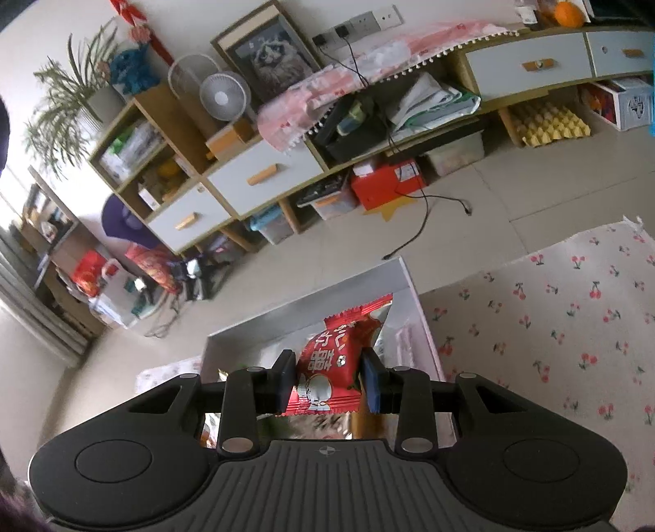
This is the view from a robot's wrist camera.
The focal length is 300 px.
Camera distance of the spot at pixel column 446, row 215? Use a full sentence.
Answer:
The camera sees the spot at pixel column 446, row 215 at a depth of 81.0 centimetres.
Estimate the camera's range to the spot at pixel column 255, row 48. Use a full sentence.
Answer:
The distance between the camera and the spot at pixel column 255, row 48 comes out to 81.3 centimetres.
Out of the spot at pixel column 243, row 255 and the spot at pixel column 162, row 490, which one is the farther away? Use a full sentence.
Answer:
Of the spot at pixel column 243, row 255 and the spot at pixel column 162, row 490, the one sitting further away is the spot at pixel column 243, row 255.
Give the depth of the spot at pixel column 363, row 179 relative to the camera. Use a full sentence.
Answer:
Seen from the camera, the spot at pixel column 363, row 179 lies at a depth of 93.0 centimetres.
So how far away from us is the spot at pixel column 507, row 143 in this picture? Use a full sentence.
Answer:
From the viewpoint of this photo, the spot at pixel column 507, row 143 is 85.7 centimetres away.
How far is the spot at pixel column 507, row 143 to the spot at pixel column 363, row 179? Use a full sentence.
Answer:
The actual distance between the spot at pixel column 507, row 143 and the spot at pixel column 363, row 179 is close to 54.3 centimetres.
